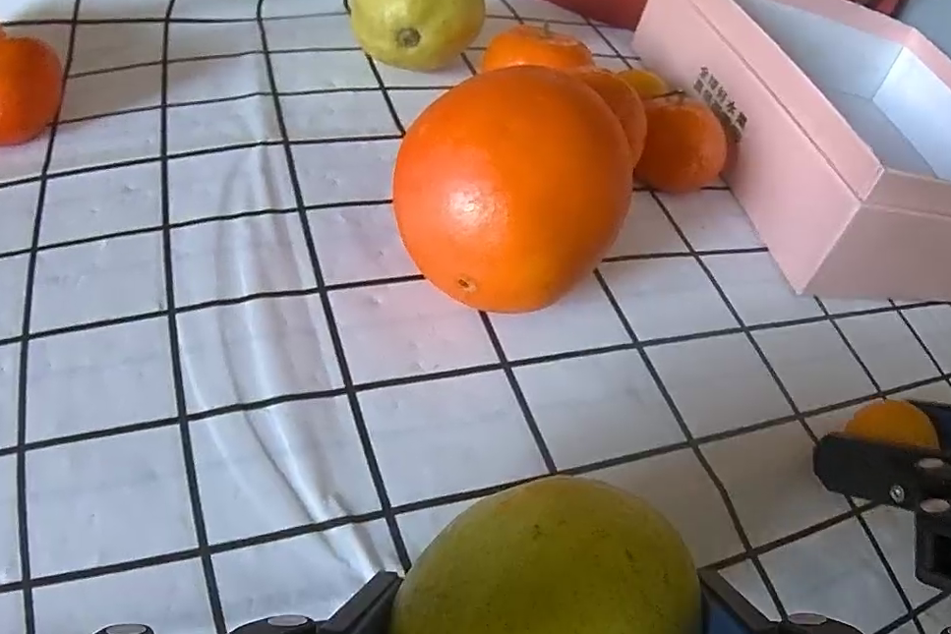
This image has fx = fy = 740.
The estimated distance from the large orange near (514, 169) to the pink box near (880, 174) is 13.4 cm.
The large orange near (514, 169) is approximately 7.2 cm in width.
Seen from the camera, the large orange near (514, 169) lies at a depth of 18.3 cm.
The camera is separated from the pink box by 22.7 cm.
